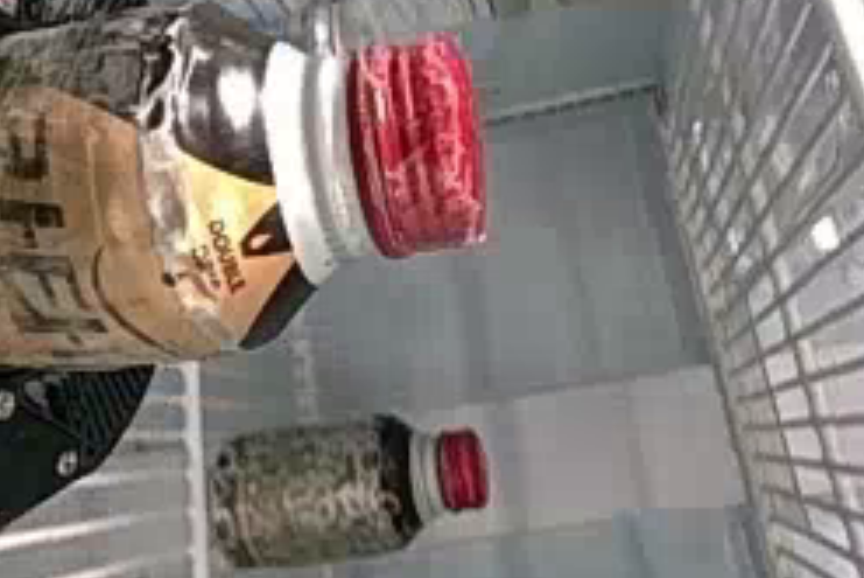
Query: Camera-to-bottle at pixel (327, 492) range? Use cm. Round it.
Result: Approximately 35 centimeters.
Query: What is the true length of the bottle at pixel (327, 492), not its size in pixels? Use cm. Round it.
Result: Approximately 13 centimeters.
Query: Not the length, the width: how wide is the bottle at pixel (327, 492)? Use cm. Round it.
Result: Approximately 6 centimeters.
